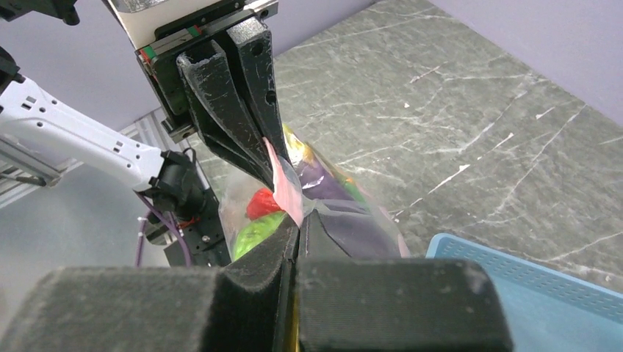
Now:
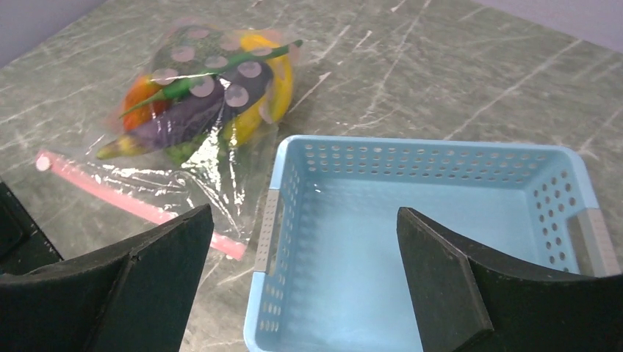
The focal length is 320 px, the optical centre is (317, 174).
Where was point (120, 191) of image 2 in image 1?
hidden
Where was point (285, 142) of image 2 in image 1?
[438, 237]
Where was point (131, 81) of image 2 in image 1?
[305, 128]
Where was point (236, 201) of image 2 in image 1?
hidden
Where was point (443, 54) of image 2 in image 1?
[576, 174]
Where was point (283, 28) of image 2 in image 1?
[434, 111]
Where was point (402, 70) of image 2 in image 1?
[535, 180]
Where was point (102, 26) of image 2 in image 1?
[286, 71]
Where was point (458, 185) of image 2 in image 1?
[564, 302]
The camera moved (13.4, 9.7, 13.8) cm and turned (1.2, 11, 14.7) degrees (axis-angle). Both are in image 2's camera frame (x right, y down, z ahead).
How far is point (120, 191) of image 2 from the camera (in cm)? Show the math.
Same point in image 1: hidden, so can't triangulate
Depth by eye ≈ 32.1 cm
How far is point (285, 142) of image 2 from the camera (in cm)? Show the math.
Same point in image 1: (438, 237)
Lens distortion: small
Without the rotation = (438, 237) rotated by (-1.2, -11, -14.7) degrees = (385, 217)
Shift in x = 385 - 285 = 100 px
Pixels from centre = 385 - 317 = 68 px
Depth = (focal length × move right - pixels from centre × move ahead) / shift = (320 × 13.4 - 68 × 13.8) / 100 = (4288 - 938.4) / 100 = 3349.6 / 100 = 33.5 cm
